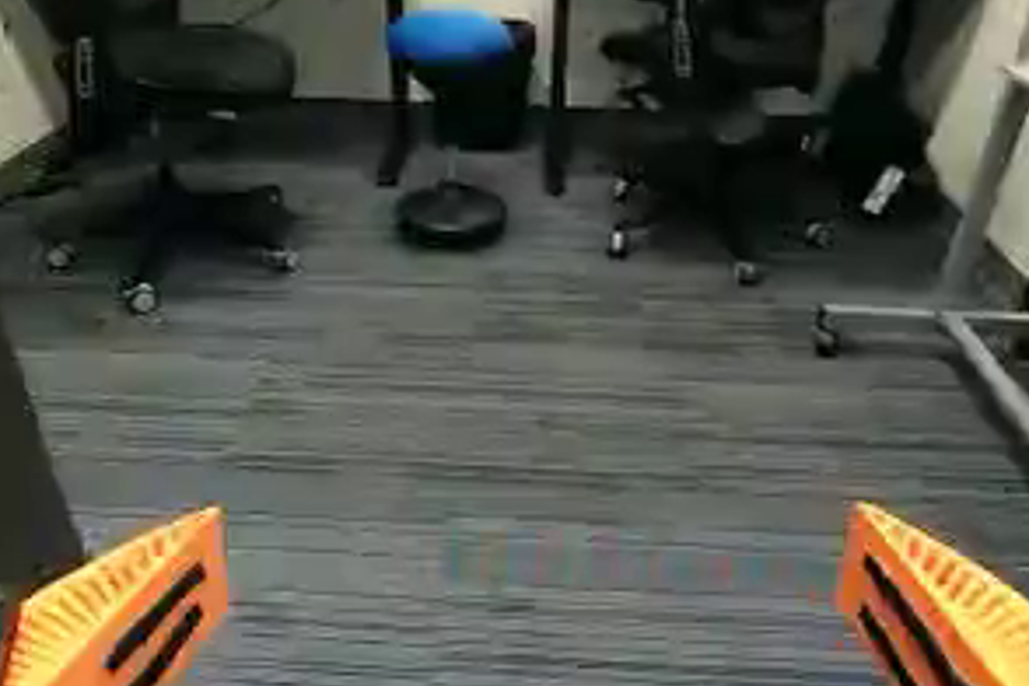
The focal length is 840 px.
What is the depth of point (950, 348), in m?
1.975
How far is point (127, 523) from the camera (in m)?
1.471
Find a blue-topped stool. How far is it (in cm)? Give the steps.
Location: (467, 57)
Endpoints: (462, 12), (462, 246)
Apparent size = 246 - 12 = 234 px
Actual size ≈ 60.3 cm
Depth = focal length * actual size / apparent size = 840 * 60.3 / 234 = 216.5 cm
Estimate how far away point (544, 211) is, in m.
2.582
